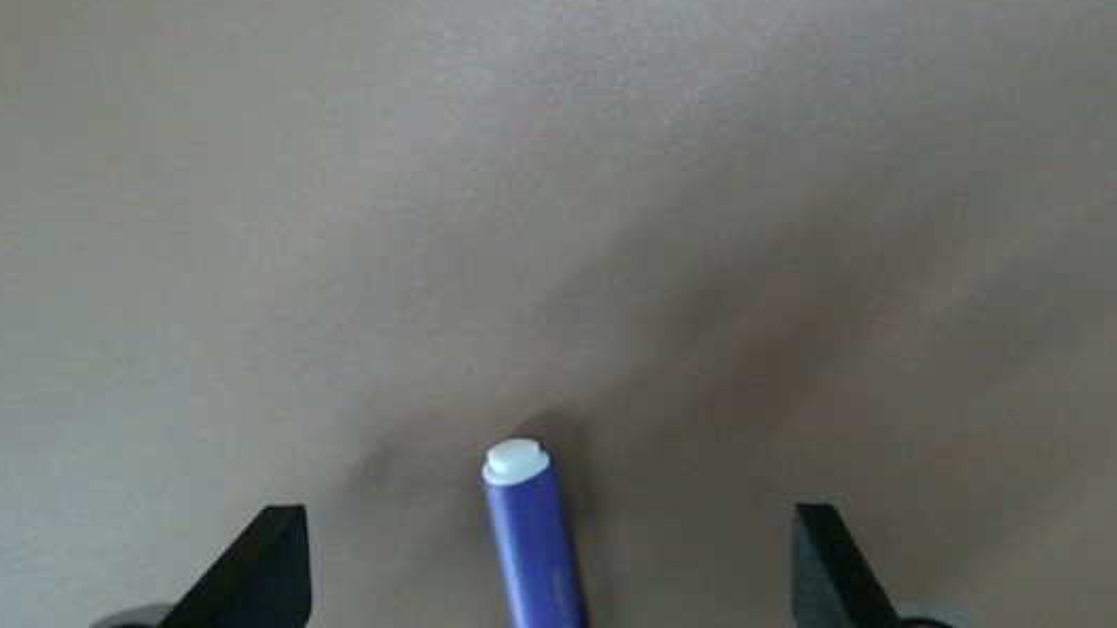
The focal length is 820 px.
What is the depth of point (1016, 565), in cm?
17.2
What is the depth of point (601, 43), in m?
0.163
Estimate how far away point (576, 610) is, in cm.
17.8
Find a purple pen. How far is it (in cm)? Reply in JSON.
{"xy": [540, 582], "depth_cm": 17.2}
